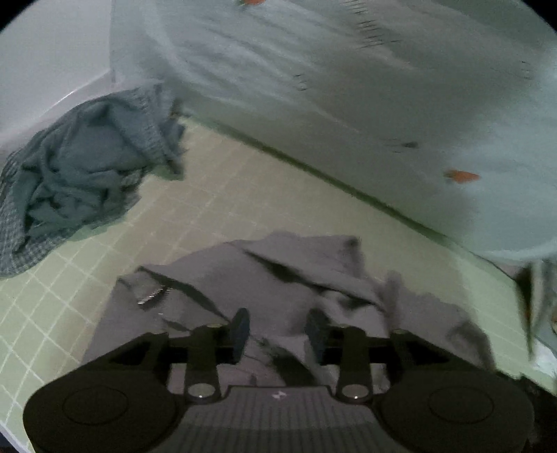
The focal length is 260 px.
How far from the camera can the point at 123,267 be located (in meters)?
0.266

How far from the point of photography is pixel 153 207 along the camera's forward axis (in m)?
0.331

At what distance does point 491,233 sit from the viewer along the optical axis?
46.1 centimetres

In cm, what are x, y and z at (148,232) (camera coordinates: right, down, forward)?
(-16.9, -2.4, 30.6)

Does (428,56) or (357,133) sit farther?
(357,133)

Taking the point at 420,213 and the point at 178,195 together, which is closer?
the point at 178,195

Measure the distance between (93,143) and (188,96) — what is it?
267mm

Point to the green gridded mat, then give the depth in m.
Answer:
[216, 194], 0.384 m

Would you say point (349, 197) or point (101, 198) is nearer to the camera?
point (101, 198)

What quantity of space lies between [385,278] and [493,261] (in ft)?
1.646

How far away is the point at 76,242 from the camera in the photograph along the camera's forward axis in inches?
10.17

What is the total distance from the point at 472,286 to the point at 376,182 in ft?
1.101

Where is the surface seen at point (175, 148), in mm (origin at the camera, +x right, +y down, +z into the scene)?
(-168, -167, 377)

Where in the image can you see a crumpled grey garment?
(264, 278)

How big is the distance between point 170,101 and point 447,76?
48.4cm

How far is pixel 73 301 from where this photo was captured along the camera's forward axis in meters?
0.218

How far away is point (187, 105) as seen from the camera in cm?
49.5

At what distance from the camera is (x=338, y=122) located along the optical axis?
1.285 ft

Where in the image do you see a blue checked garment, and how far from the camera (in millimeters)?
[80,174], 260 millimeters

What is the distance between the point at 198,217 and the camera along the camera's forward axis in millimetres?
347
